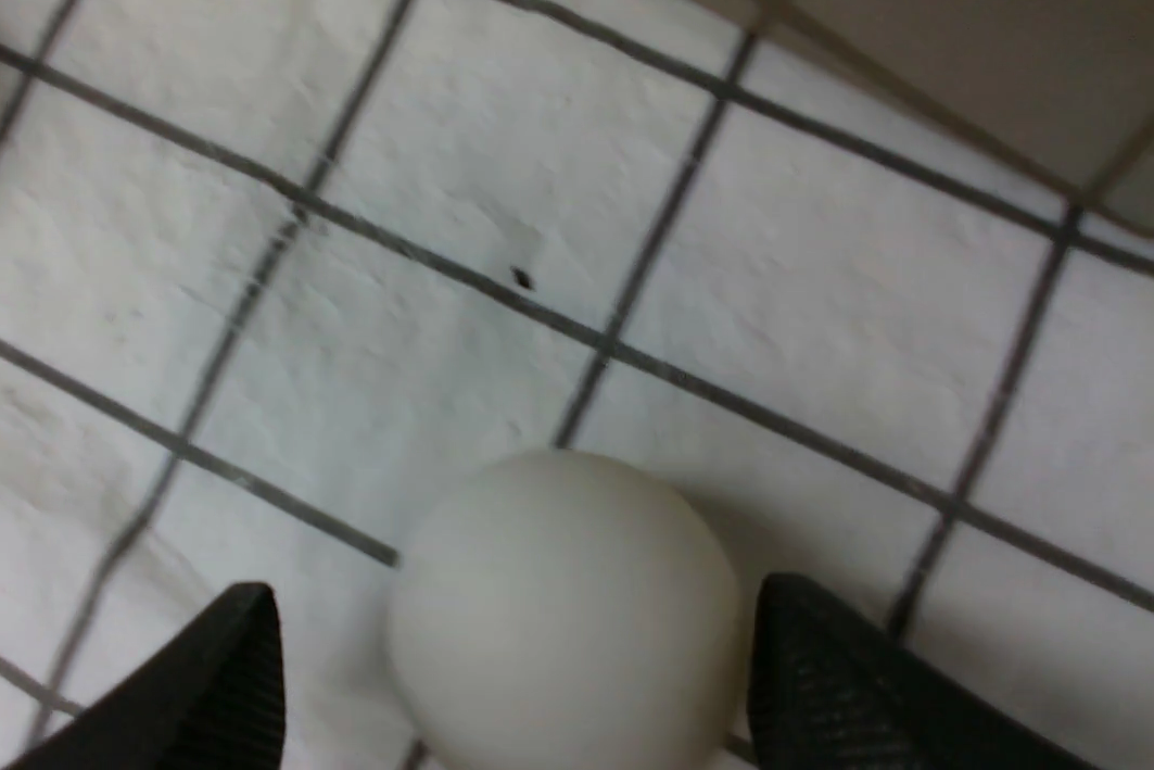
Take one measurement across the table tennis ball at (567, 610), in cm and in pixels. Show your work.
Actual span: about 3.8 cm
Edge pixels: (390, 610), (739, 610)
Span in pixels = 739 - 390 = 349 px
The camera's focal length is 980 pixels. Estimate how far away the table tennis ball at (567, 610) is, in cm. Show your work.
Depth = focal length * actual span / span in pixels = 980 * 3.8 / 349 = 10.7 cm
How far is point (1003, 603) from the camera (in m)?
0.126
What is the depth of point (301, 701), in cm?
13.3
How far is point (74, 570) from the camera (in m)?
0.139
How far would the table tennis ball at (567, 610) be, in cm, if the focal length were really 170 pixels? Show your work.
Depth = focal length * actual span / span in pixels = 170 * 3.8 / 349 = 1.9 cm
